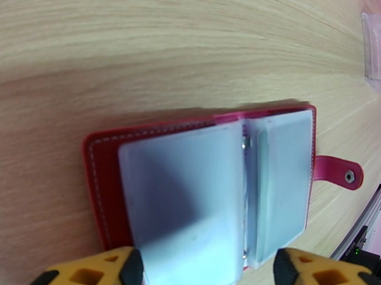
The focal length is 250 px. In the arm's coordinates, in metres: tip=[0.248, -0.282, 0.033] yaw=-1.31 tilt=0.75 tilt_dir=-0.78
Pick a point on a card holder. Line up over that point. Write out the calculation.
Card holder: at (100, 191)
Where the gripper would land: (187, 245)
Offset right in the image ≈ -0.035 m
Offset up in the image ≈ 0.032 m
Image right, in the arm's axes = (cos(yaw), sin(yaw)) = (cos(-1.31), sin(-1.31)) = (0.258, -0.966)
Image up, in the arm's axes = (-sin(yaw), cos(yaw)) = (0.966, 0.258)
Move = offset right × image right + offset up × image up = -0.035 × (0.258, -0.966) + 0.032 × (0.966, 0.258) = (0.022, 0.042) m
Target = tip + move = (0.248, -0.282) + (0.022, 0.042) = (0.270, -0.240) m
Distance to move = √(0.022² + 0.042²) = 0.047 m
Lined up already (within 0.02 m)? 0.047 ≥ 0.02, so no
